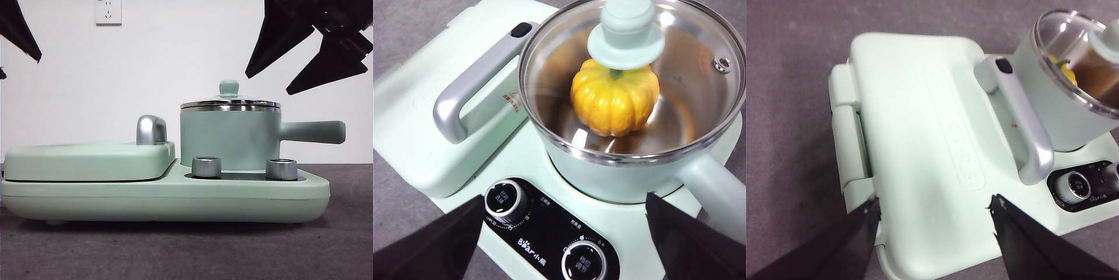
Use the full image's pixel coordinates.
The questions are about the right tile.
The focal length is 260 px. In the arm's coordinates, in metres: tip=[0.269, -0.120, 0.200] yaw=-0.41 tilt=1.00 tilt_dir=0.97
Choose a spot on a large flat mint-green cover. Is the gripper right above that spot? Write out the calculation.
Large flat mint-green cover: at (921, 146)
Where the gripper would land: (904, 239)
Offset right in the image ≈ 0.008 m
Offset up in the image ≈ 0.081 m
Image right, in the arm's axes = (cos(yaw), sin(yaw)) = (cos(-0.41), sin(-0.41)) = (0.917, -0.399)
Image up, in the arm's axes = (-sin(yaw), cos(yaw)) = (0.399, 0.917)
Move = offset right × image right + offset up × image up = 0.008 × (0.917, -0.399) + 0.081 × (0.399, 0.917) = (0.040, 0.071) m
Target = tip + move = (0.269, -0.120) + (0.040, 0.071) = (0.309, -0.049) m
Length of the move = √(0.040² + 0.071²) = 0.081 m
Lined up (within 0.02 m)? 0.081 ≥ 0.02, so no
